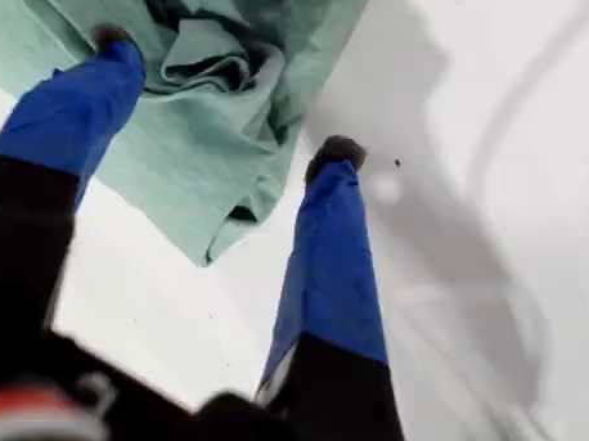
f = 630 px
Looking at this photo, what's the depth of the spot at pixel (540, 284)?
A: 14.9 cm
B: 8.5 cm
C: 4.8 cm
D: 26.1 cm
Answer: D
Work out how far the spot at pixel (214, 325) is from the camera's viewpoint.
A: 17.4 cm
B: 8.8 cm
C: 34.6 cm
D: 68.7 cm
Answer: C
From the camera's viewpoint, is the spot at pixel (503, 392) closer in than the spot at pixel (138, 251)?
A: No
B: Yes
Answer: B
Please tell me the depth of the spot at pixel (139, 361) as seen from the camera.
A: 26.7 cm
B: 38.4 cm
Answer: B
What is the depth value of the spot at pixel (185, 313)?
A: 157.0 cm
B: 332.0 cm
C: 35.1 cm
D: 74.3 cm
Answer: C
Find the depth of the spot at pixel (102, 347).
A: 22.7 cm
B: 39.3 cm
C: 13.1 cm
D: 7.6 cm
Answer: B
